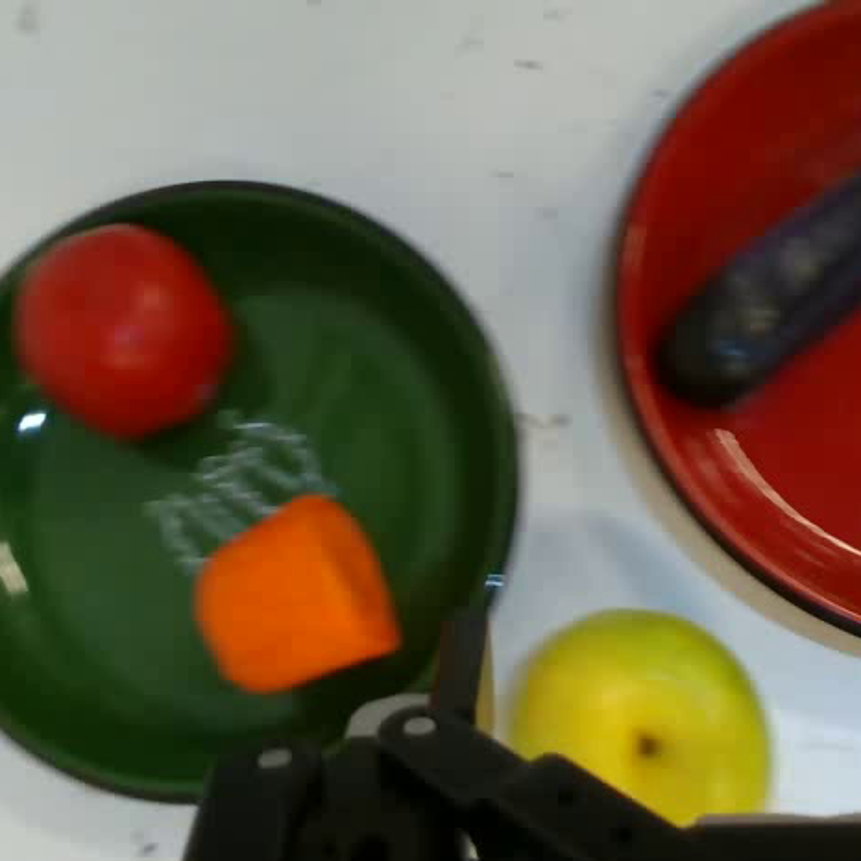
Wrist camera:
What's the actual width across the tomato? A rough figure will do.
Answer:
3in
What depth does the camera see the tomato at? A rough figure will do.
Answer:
15in
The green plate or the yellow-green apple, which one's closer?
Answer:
The yellow-green apple
